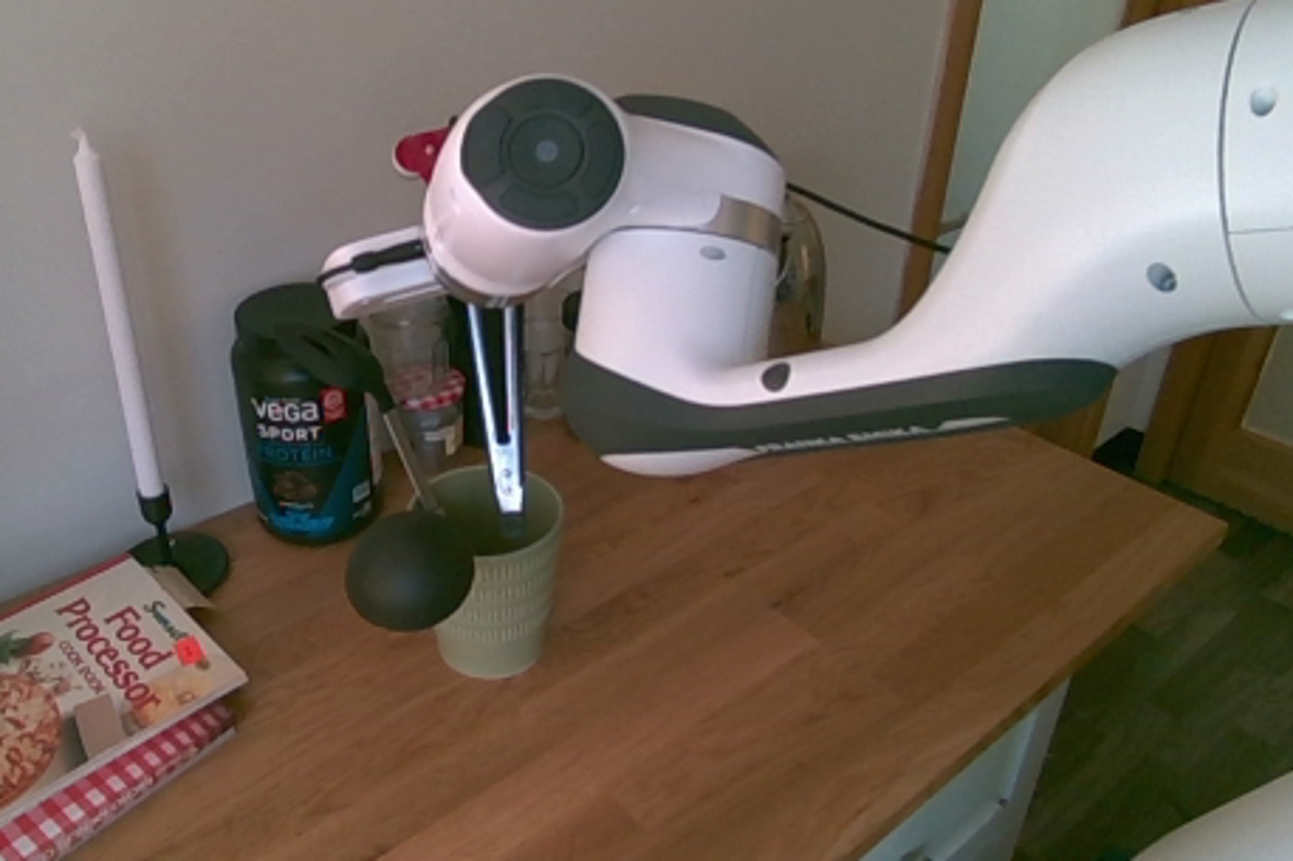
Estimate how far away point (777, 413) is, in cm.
49.2
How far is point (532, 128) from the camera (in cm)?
48.9
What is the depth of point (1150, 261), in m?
0.384
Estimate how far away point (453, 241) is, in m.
0.527
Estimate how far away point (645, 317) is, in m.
0.531
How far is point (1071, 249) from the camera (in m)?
0.397
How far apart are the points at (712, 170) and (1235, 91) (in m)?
0.217
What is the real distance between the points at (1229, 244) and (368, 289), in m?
0.425
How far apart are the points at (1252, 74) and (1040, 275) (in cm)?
8.9
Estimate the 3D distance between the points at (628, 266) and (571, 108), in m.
0.085
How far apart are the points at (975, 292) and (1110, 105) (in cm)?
7.9
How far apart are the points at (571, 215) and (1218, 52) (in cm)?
24.0
